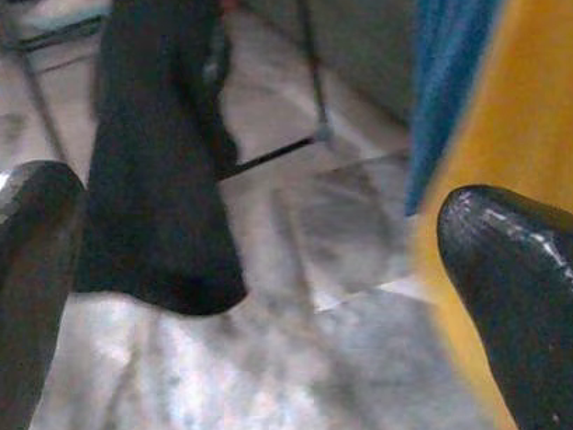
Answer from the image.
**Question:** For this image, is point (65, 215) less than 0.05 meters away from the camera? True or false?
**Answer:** false

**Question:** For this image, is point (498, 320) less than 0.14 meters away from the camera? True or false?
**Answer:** true

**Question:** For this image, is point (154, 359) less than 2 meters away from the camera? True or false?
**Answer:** true

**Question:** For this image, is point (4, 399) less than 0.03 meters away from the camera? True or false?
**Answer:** false

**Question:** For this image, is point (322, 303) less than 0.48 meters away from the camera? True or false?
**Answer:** false

